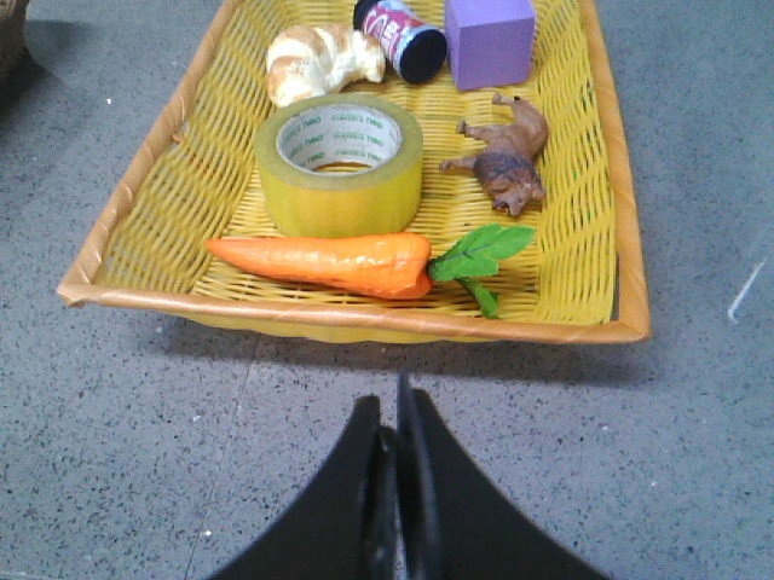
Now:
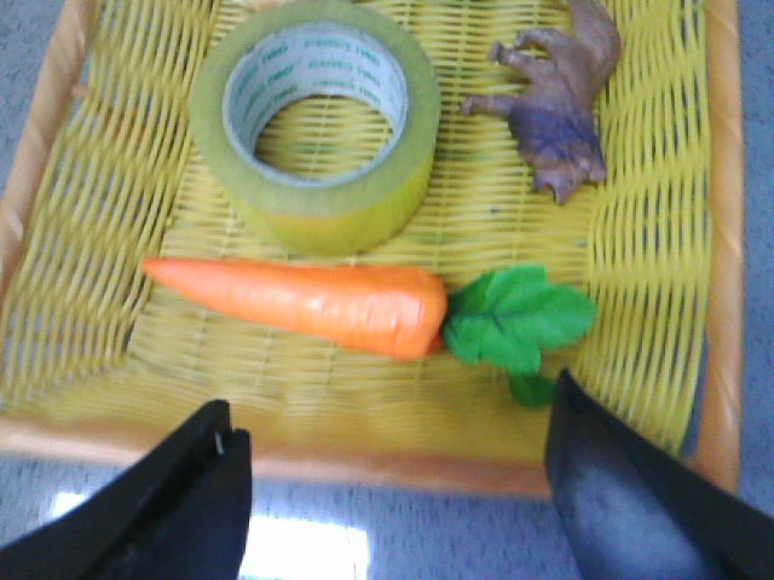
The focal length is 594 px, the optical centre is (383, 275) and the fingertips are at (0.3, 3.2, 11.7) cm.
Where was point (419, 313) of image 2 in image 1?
[410, 249]
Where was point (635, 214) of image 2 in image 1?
[566, 209]
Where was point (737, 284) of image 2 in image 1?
[634, 218]
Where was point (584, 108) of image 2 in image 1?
[524, 155]
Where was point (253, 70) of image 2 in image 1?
[296, 129]
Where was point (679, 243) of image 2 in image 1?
[594, 211]
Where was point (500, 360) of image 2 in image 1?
[469, 272]
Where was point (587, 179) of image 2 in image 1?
[531, 197]
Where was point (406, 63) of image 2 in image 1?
[401, 121]
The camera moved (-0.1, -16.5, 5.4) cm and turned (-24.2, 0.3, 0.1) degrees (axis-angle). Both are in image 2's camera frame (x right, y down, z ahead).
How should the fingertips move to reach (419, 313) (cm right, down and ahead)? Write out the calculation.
In image 1: (410, 249)
Lens distortion: small
Without the rotation = (410, 249) rotated by (24.2, -0.3, -0.1) degrees = (410, -24)
Shift in y = -24 - 313 = -337 px
Pixels from centre = -24 - 275 = -299 px
Depth = (focal length · move down - pixels from centre · move ahead) / shift = (594 · (-16.5) - (-299) · 5.4) / (-337) = (-9801 - (-1614.6)) / (-337) = -8186.4 / (-337) = 24.3 cm
Right of the camera = (x - centre x) · depth / focal length = (419 - 383) · 24.3 / 594 = 1.5 cm
Down from the camera = (y - centre y) · depth / focal length = (313 - 275) · 24.3 / 594 = 1.6 cm
Offset = (right, down, depth) - fingertips = (1.5, 1.6, 24.3) - (0.3, 3.2, 11.7) = (1.2, -1.6, 12.6) cm
Between the fingers? no
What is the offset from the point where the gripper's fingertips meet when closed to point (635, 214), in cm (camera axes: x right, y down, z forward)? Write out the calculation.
In image 1: (566, 209)
Lens distortion: small
Without the rotation = (566, 209) rotated by (24.2, -0.3, -0.1) degrees = (590, -75)
Shift in y = -75 - 214 = -289 px
Pixels from centre = -75 - 275 = -350 px
Depth = (focal length · move down - pixels from centre · move ahead) / shift = (594 · (-16.5) - (-350) · 5.4) / (-289) = (-9801 - (-1890)) / (-289) = -7911 / (-289) = 27.4 cm
Right of the camera = (x - centre x) · depth / focal length = (635 - 383) · 27.4 / 594 = 11.6 cm
Down from the camera = (y - centre y) · depth / focal length = (214 - 275) · 27.4 / 594 = -2.8 cm
Offset = (right, down, depth) - fingertips = (11.6, -2.8, 27.4) - (0.3, 3.2, 11.7) = (11.3, -6.0, 15.7) cm
Between the fingers? no
